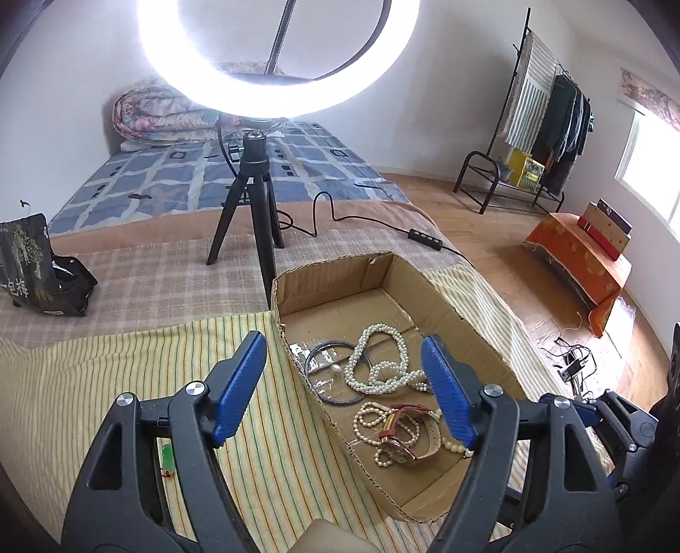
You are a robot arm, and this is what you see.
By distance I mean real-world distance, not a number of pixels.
Could you work out the distance between pixel (403, 374) and pixel (173, 247)?
37.0 centimeters
Could you work out the distance between pixel (398, 340) and pixel (422, 105)?
178.6 centimeters
Could you work out the distance between pixel (345, 79) and pixel (202, 343)?
30.6 centimeters
How far away does pixel (202, 343) sit from the point where this was shot?
24.5 centimeters
So how far away from us is pixel (402, 251) in this picture?
45.1 centimeters
